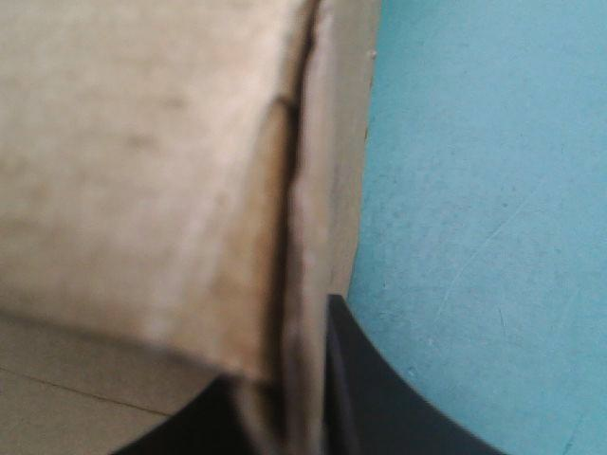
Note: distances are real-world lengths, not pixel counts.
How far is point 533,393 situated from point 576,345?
0.028m

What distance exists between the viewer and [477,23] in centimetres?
25.8

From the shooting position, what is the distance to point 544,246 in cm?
21.8

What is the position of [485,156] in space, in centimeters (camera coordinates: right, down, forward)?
(9.1, -2.4, 23.5)

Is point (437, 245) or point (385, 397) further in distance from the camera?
point (437, 245)

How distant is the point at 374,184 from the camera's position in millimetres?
237

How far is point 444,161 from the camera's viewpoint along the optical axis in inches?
9.32

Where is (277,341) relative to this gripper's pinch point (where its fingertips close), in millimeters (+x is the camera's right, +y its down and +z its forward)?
(-6, -5, -29)

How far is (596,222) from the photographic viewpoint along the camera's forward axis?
0.718ft

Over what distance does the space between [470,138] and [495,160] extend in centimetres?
1.6

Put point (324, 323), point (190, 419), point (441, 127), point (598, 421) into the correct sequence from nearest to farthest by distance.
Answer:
point (190, 419), point (324, 323), point (598, 421), point (441, 127)

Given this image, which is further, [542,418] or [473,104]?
[473,104]

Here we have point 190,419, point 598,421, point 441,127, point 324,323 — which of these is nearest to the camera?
point 190,419

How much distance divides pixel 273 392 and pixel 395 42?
8.98 inches

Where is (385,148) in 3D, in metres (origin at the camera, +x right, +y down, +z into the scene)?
(0.043, -0.030, 0.243)

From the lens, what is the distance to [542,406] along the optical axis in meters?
0.199

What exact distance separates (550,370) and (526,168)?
9.3cm

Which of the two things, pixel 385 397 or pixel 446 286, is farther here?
pixel 446 286

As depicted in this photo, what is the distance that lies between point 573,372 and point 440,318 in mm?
57

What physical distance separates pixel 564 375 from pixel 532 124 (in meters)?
0.119

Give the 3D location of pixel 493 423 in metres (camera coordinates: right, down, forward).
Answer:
(0.080, 0.092, 0.199)

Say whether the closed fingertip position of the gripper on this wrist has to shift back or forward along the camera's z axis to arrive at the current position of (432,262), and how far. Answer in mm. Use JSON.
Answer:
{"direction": "forward", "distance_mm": 100}

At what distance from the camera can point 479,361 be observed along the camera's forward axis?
20.7 centimetres

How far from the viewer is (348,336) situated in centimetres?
9.6

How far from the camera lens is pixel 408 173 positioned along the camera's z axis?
0.237 m

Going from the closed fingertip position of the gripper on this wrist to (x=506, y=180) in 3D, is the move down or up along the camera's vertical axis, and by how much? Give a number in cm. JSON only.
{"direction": "up", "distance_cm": 4.4}

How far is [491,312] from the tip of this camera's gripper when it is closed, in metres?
0.124
